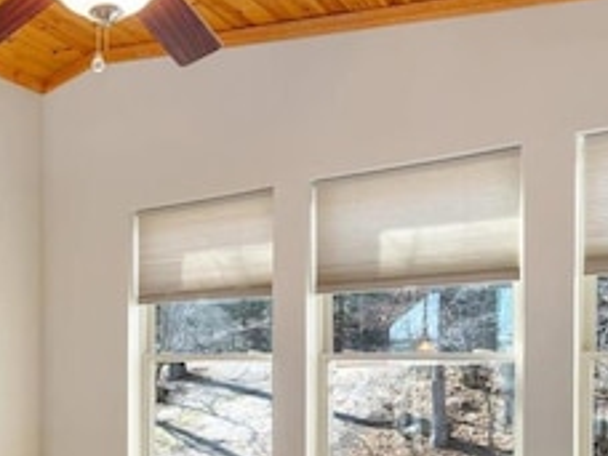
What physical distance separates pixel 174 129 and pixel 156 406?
1.62 m

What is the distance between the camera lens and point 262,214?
163 inches

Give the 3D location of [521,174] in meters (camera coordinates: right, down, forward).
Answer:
(0.88, -0.19, 3.69)

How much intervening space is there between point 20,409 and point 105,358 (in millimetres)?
650

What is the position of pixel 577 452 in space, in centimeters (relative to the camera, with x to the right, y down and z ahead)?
(112, 98, 345)

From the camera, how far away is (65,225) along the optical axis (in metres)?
4.54

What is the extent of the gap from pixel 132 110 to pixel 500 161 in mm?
2017

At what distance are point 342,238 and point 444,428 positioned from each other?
1047 millimetres

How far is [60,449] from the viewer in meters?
4.30

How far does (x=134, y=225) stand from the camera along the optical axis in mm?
4377

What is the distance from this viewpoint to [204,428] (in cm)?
416

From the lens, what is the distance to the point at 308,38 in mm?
4105

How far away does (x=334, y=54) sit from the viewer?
405cm

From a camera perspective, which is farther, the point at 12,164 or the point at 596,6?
the point at 12,164

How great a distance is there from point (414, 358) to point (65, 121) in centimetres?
258

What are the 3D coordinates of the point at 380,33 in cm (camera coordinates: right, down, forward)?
(30, -90, 398)

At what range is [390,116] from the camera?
3911 millimetres

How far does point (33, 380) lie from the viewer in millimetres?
4362

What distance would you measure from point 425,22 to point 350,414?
6.21 ft

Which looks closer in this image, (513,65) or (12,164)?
(513,65)
